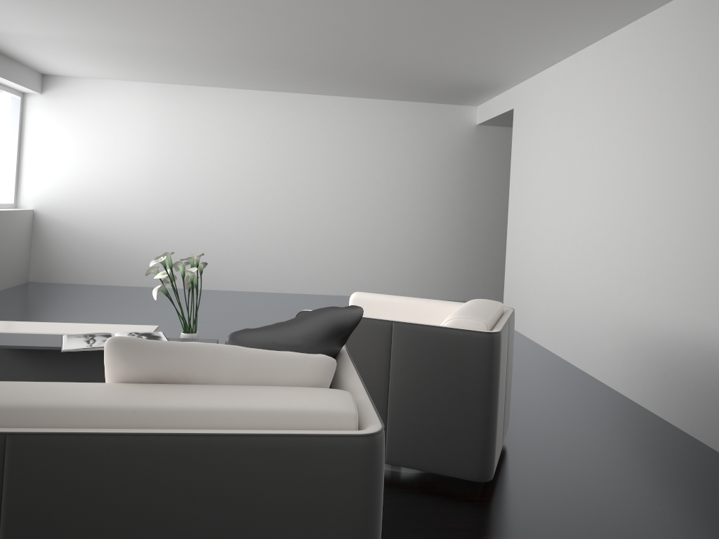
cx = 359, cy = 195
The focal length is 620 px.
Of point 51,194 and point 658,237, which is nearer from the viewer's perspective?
point 658,237

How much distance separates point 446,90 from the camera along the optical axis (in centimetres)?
698

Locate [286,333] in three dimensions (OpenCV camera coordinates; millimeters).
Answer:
(-208, 391, 1756)

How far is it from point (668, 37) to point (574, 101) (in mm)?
1315

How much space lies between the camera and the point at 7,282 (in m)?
6.86

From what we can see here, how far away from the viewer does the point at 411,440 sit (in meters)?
2.60

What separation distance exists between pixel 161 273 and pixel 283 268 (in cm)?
395

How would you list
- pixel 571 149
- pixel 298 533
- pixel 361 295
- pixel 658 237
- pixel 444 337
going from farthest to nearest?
1. pixel 571 149
2. pixel 658 237
3. pixel 361 295
4. pixel 444 337
5. pixel 298 533

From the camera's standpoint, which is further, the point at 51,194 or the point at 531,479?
the point at 51,194

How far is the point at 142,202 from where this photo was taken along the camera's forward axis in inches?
297

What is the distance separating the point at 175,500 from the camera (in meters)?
1.25

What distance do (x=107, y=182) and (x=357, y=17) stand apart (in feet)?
14.6

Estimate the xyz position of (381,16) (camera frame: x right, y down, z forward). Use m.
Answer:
(0.16, -1.28, 4.41)

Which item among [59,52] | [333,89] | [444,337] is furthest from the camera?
[333,89]

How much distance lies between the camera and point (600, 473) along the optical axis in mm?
2789

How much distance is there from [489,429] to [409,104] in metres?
5.76

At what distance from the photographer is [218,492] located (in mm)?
1266

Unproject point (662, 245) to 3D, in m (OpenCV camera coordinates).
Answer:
(1.82, 0.31, 3.72)

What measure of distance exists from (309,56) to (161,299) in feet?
10.2

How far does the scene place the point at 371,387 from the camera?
2.66 meters

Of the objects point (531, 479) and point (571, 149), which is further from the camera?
point (571, 149)

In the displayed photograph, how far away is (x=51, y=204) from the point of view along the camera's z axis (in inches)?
293

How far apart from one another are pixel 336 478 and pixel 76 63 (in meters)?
6.49
